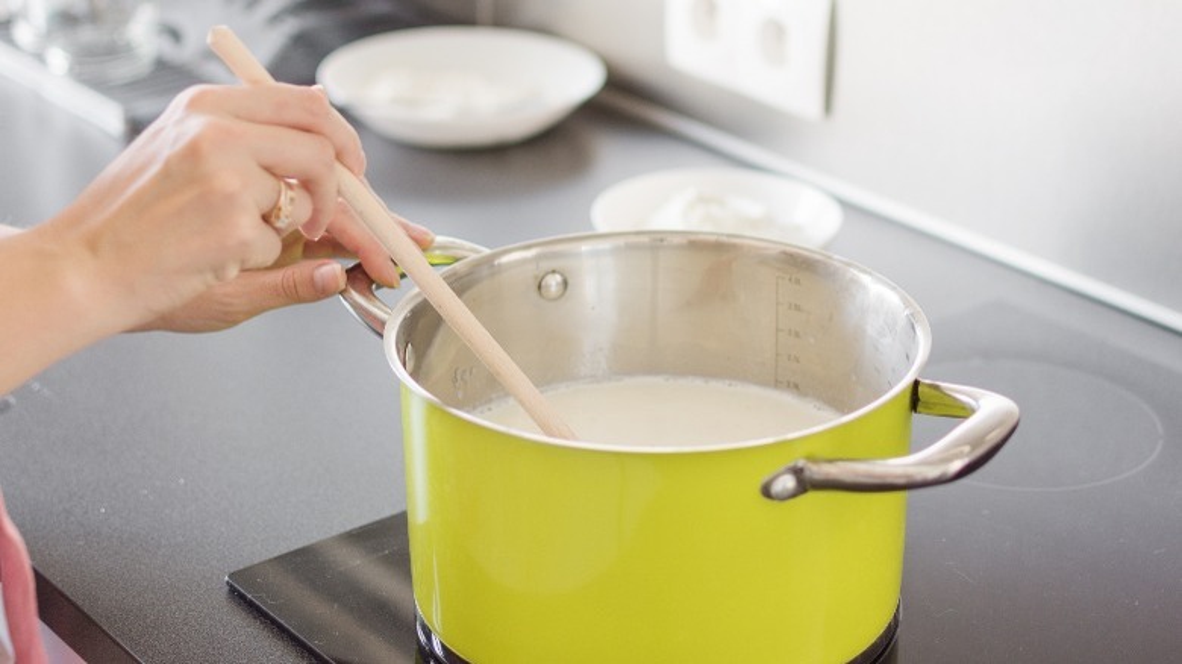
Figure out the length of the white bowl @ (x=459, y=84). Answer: At its longest, the white bowl @ (x=459, y=84) measures roughly 0.20 meters.
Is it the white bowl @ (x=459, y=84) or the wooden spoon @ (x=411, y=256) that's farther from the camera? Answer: Between the white bowl @ (x=459, y=84) and the wooden spoon @ (x=411, y=256), the object deeper in the scene is the white bowl.
